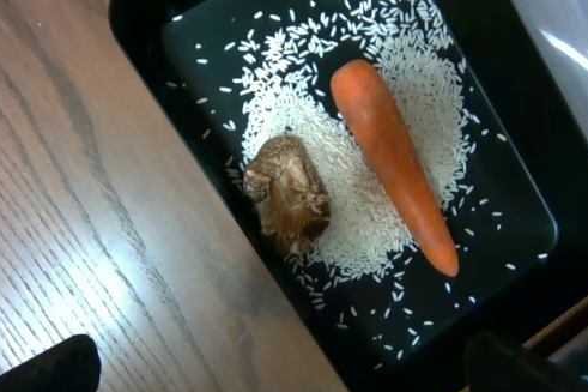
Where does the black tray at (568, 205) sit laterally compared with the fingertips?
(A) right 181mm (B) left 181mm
(A) right 181mm
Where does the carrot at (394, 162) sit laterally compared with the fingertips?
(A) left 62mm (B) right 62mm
(B) right 62mm
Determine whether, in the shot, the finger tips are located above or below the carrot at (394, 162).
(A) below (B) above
(A) below
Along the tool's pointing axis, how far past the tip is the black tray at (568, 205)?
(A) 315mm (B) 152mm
(B) 152mm
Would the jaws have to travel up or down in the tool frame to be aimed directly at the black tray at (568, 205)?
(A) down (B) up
(A) down
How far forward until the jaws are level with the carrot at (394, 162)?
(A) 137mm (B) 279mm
(A) 137mm
